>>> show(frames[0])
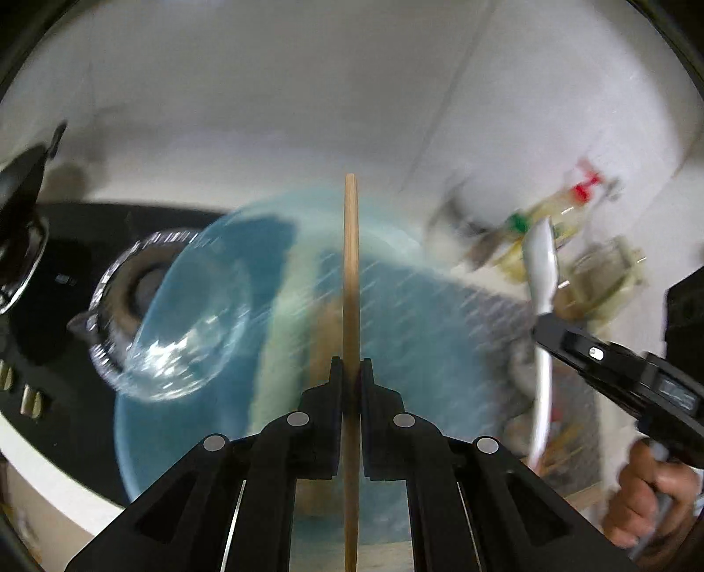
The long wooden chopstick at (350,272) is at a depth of 137 mm.
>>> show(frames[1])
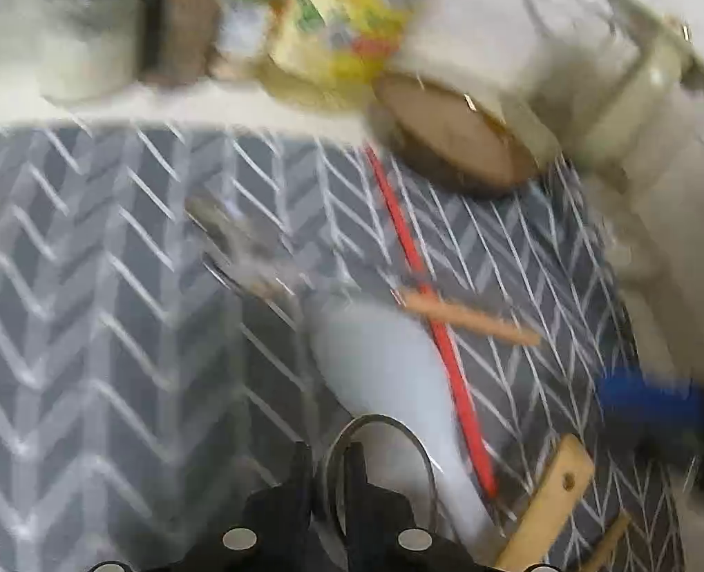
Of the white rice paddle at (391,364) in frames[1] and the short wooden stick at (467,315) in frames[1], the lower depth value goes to the white rice paddle.
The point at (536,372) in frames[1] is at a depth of 229 mm.
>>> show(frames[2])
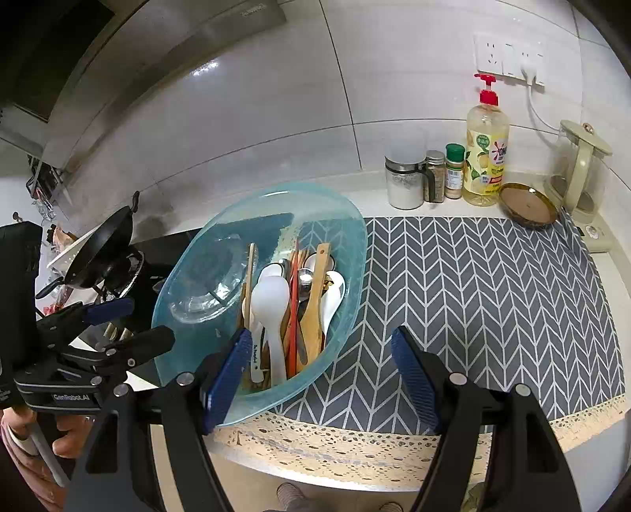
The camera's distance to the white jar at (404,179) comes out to 405 mm.
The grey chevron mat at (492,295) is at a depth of 286 mm.
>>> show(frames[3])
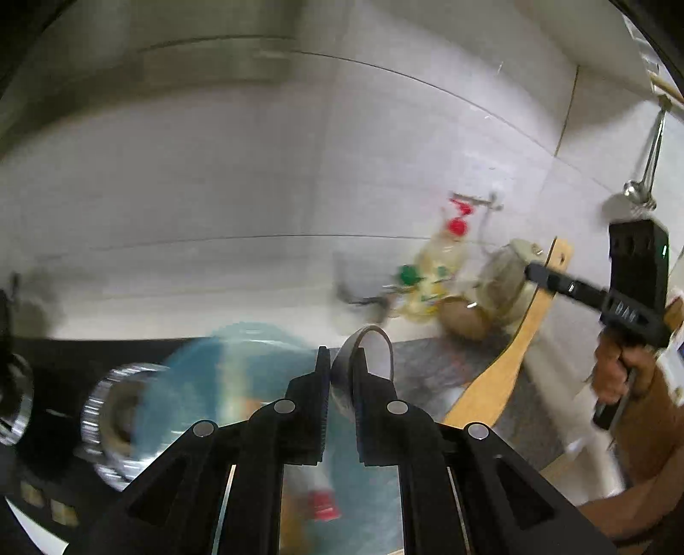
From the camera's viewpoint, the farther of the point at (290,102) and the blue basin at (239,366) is the blue basin at (239,366).
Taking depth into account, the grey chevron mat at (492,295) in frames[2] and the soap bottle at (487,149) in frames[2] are 256 mm apart.
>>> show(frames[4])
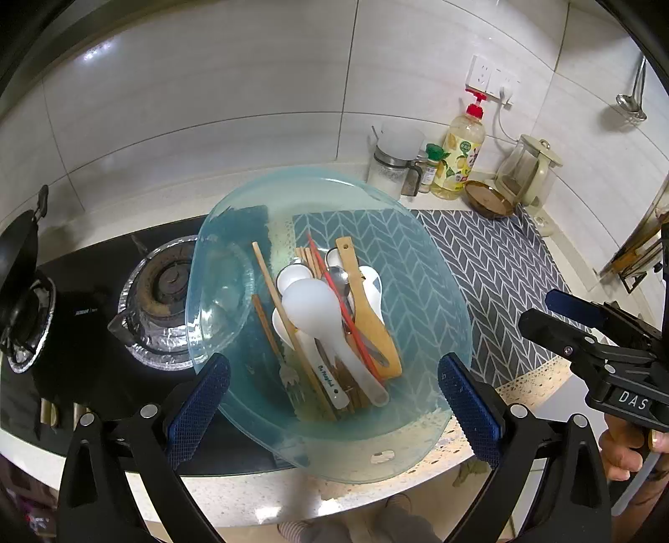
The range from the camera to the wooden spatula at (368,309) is 313 mm.
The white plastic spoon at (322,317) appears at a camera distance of 288 mm.
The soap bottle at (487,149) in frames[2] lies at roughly 318 mm from the camera.
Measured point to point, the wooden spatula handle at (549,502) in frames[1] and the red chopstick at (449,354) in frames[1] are 88 mm apart.
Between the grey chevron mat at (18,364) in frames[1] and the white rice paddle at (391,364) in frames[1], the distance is 158 mm.
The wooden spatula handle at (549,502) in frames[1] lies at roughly 163 mm from the camera.
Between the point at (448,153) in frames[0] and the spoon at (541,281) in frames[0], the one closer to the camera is the spoon at (541,281) in frames[0].
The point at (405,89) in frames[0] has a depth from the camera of 277 mm.
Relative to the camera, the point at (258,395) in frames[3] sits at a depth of 373 mm.
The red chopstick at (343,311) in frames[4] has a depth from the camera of 301 mm.
